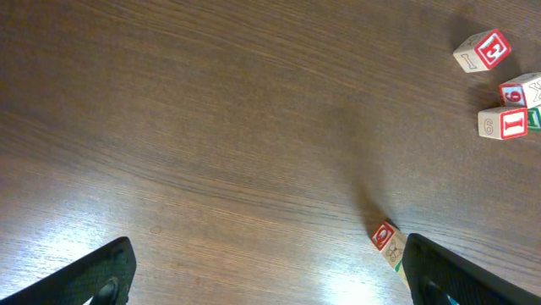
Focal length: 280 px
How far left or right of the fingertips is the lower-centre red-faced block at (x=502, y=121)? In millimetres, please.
Right 249 millimetres.
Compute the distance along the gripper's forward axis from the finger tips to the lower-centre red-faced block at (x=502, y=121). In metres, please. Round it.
0.21 metres.
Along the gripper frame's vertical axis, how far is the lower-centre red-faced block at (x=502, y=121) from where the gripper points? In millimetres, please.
Down 26 millimetres.
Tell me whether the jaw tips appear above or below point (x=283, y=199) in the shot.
Below.
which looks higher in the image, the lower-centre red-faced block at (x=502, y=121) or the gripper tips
The lower-centre red-faced block at (x=502, y=121).
